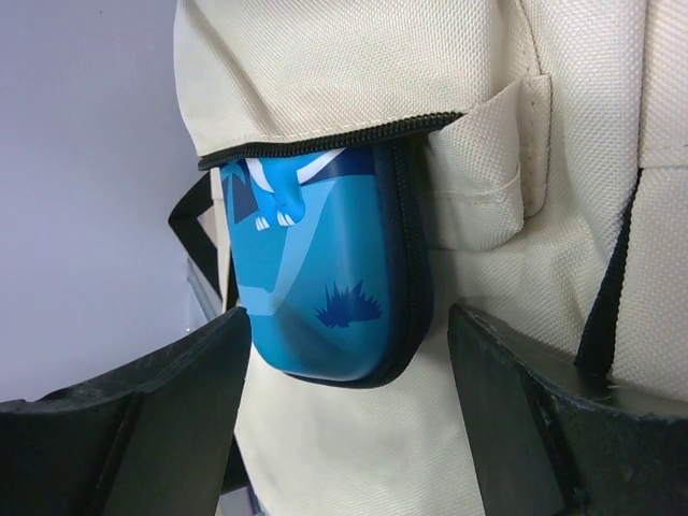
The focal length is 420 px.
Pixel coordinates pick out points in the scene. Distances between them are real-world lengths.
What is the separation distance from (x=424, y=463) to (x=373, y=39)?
0.468 feet

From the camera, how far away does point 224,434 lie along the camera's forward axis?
11.7cm

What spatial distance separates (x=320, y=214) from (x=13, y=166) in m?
0.433

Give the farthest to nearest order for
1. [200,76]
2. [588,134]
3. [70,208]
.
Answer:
[70,208]
[200,76]
[588,134]

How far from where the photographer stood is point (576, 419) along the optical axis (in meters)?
0.064

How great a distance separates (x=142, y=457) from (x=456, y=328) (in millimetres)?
96

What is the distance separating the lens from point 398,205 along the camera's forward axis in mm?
124

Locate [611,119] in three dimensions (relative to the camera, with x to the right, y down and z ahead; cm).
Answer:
(5.4, -3.0, 8.7)

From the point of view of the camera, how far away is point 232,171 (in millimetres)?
163

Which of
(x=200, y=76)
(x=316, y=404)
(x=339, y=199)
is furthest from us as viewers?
(x=316, y=404)

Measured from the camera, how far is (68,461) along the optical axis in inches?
2.18

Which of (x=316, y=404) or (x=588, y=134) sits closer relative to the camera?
(x=588, y=134)

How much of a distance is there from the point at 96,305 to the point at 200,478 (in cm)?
50.9

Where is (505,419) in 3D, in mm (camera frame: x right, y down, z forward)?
(34, 35, 94)

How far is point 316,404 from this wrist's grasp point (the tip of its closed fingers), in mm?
89

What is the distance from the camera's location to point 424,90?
107mm

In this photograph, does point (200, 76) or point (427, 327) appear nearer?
point (427, 327)

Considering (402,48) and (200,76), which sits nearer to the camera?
(402,48)

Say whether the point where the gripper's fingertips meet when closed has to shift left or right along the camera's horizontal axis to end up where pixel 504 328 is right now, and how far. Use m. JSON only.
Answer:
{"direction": "right", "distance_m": 0.044}

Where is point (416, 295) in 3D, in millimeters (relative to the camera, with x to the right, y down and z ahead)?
(20, 9, 129)

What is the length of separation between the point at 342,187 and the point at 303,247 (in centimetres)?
2.6

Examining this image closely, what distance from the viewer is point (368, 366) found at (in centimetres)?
13.2

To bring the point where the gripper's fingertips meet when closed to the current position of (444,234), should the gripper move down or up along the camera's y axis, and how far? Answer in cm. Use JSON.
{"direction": "up", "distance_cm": 2.7}

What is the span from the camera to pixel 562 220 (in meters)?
0.107

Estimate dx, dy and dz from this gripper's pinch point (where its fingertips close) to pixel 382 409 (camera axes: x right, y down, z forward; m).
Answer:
(0.014, 0.042, 0.027)

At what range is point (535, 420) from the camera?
0.079 meters
